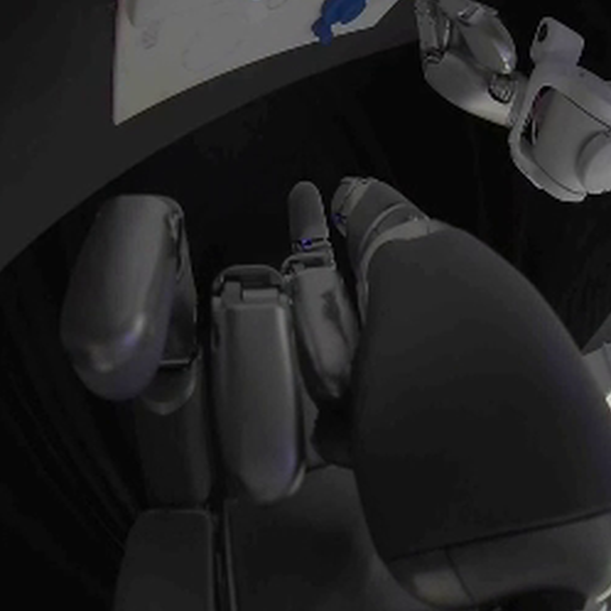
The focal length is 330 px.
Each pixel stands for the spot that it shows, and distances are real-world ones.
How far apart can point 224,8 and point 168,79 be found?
0.072 m

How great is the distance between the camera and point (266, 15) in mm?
248

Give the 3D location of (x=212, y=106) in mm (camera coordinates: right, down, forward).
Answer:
(-119, -183, 366)

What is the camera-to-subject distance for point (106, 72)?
0.639 feet

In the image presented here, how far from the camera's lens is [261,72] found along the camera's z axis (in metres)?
0.369

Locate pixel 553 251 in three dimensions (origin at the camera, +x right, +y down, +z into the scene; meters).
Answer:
(0.810, -0.131, 0.881)

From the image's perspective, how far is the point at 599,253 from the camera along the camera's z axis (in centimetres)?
84.7

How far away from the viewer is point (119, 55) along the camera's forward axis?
0.181 m

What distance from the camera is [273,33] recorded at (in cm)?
28.7

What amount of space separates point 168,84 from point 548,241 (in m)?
1.100

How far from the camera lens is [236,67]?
31.0cm

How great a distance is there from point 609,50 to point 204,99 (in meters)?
1.230

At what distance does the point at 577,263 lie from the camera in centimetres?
87.8

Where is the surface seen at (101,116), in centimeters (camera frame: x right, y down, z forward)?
(-17.2, -11.4, 23.2)

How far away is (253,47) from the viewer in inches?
11.44
